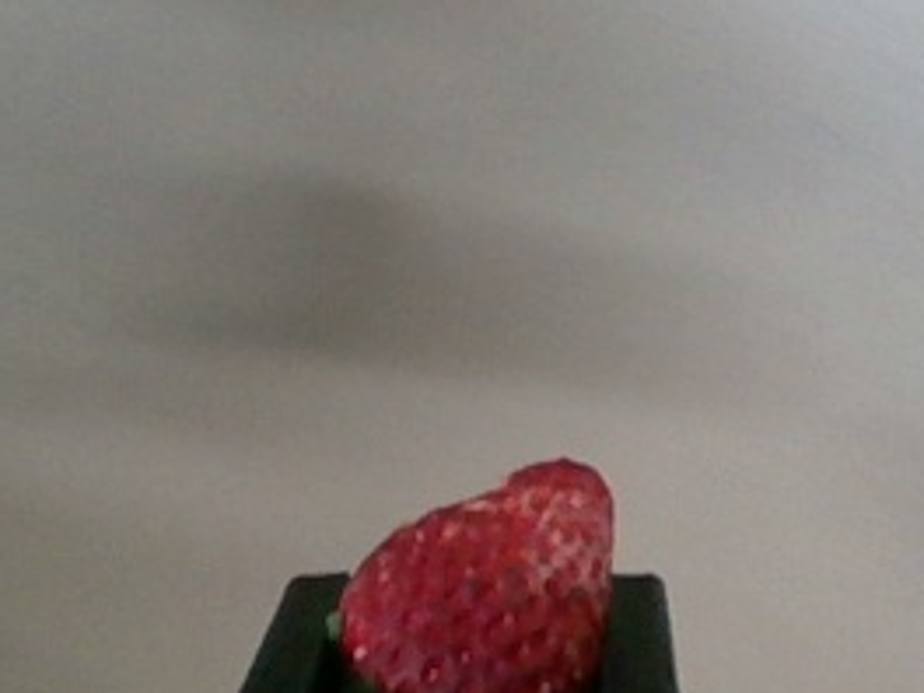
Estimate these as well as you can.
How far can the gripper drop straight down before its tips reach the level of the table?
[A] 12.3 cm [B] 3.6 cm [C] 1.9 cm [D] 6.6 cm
[A]

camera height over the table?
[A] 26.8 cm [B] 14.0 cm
[A]

